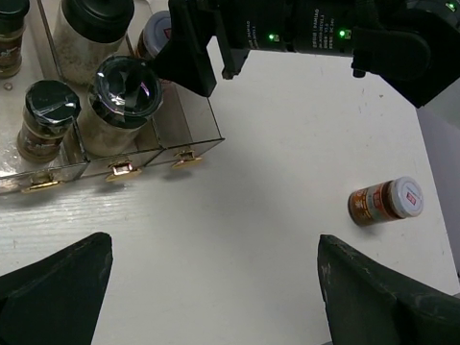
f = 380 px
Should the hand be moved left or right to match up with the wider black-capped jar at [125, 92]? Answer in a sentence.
The wider black-capped jar at [125, 92] is positioned to the gripper's left.
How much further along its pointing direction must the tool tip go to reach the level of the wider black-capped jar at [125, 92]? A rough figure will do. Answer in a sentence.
Along the tool axis, the wider black-capped jar at [125, 92] sits beyond the tool tip by 20 centimetres.
